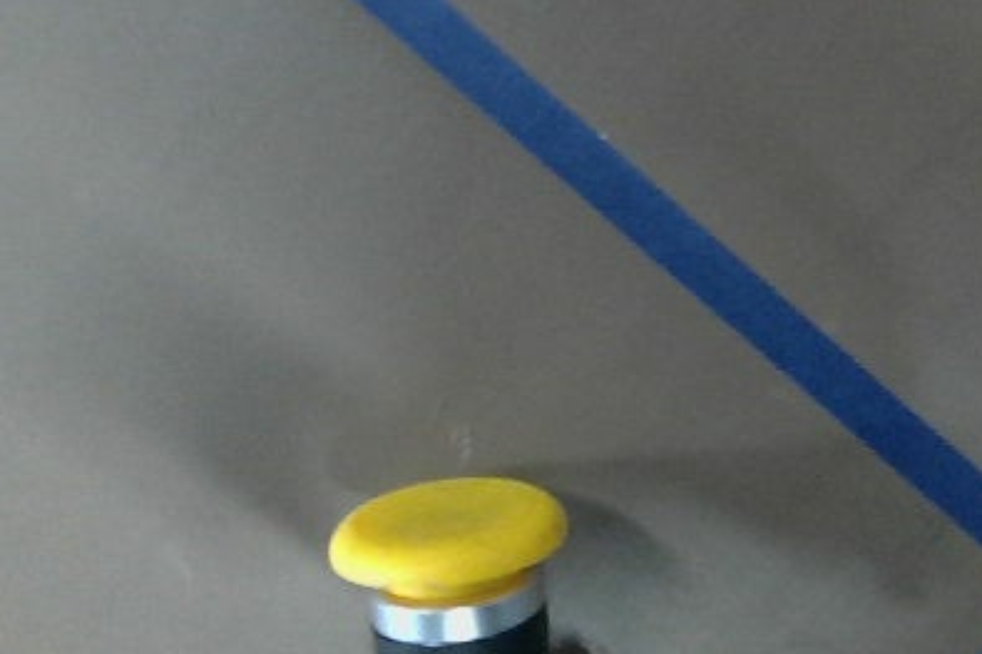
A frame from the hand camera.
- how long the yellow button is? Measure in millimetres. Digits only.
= 41
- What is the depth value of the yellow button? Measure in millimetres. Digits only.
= 193
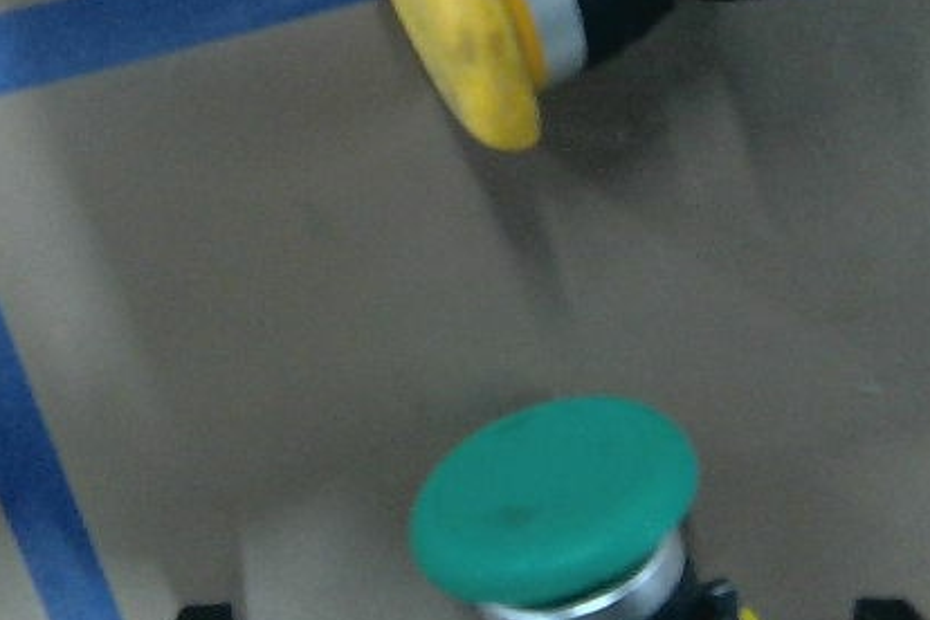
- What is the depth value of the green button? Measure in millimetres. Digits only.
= 128
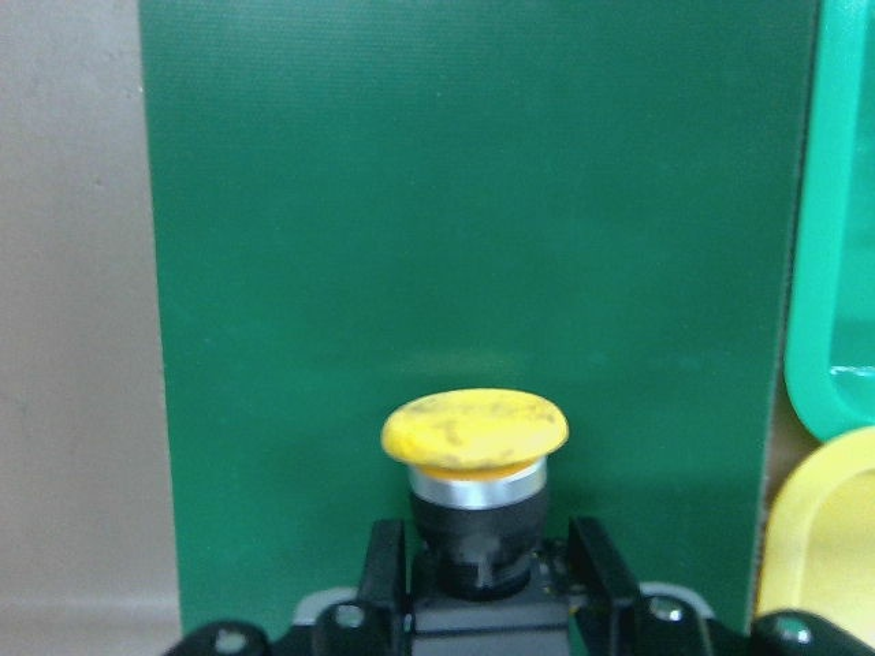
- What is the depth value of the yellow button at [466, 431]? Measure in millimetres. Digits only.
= 134
